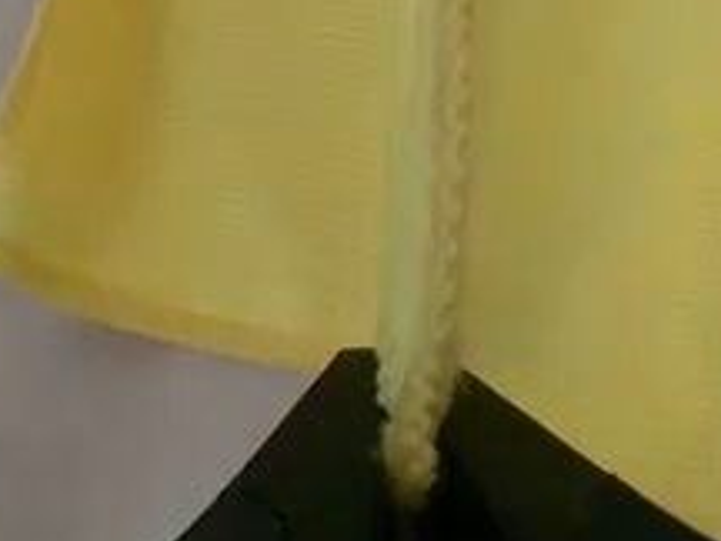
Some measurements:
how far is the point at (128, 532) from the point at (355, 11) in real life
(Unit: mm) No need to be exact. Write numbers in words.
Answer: ninety-two millimetres
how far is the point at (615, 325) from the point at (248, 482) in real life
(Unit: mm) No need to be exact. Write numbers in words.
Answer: eighty-five millimetres
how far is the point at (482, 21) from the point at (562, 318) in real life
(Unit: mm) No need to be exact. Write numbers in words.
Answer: forty-four millimetres
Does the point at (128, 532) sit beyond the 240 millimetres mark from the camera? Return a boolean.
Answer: false
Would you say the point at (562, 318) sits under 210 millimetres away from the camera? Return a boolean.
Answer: true
